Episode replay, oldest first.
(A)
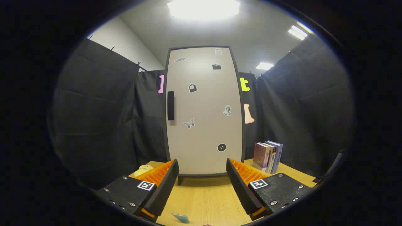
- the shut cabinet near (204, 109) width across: 36.0cm.
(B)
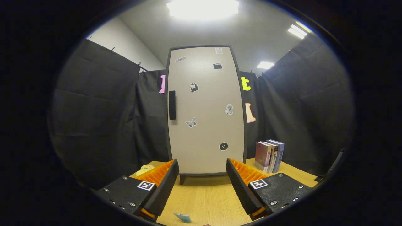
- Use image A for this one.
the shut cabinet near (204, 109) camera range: 43.5cm.
